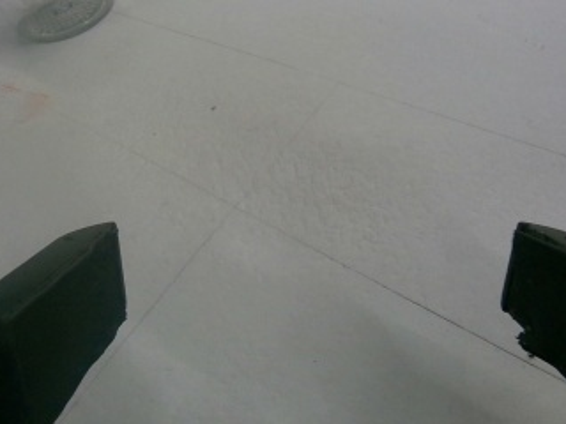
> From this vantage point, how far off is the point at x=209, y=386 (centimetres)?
13.4 centimetres
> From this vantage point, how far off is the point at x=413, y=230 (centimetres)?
15.8 centimetres
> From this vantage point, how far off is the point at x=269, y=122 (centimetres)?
19.9 centimetres
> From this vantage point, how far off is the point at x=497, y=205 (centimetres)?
16.0 centimetres
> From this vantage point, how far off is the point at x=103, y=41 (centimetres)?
25.8 centimetres
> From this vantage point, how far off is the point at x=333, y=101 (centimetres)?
20.3 centimetres
